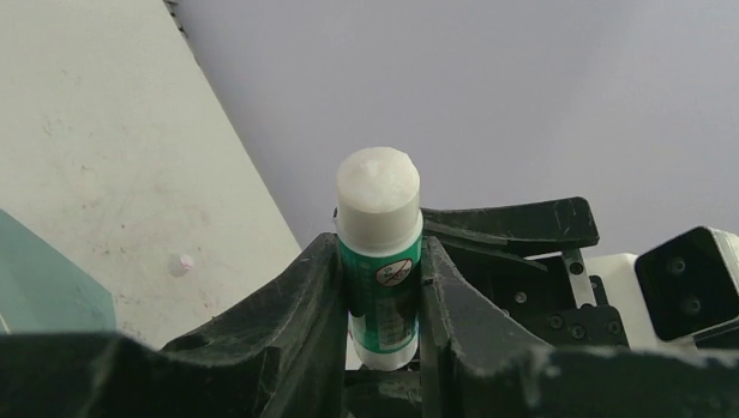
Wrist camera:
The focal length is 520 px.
Can you tell how far pixel [96, 203] is from the camera? Report lengths in cm. No need to be exact. Digits only.
56
Please report the distance between the lens and pixel [319, 120]. Report lengths in cm. No need to be exact. Digits only.
89
How far back from the lens is the tube? Report lengths in cm. No need to be exact. Digits only. If it isn't there, say "missing".
10
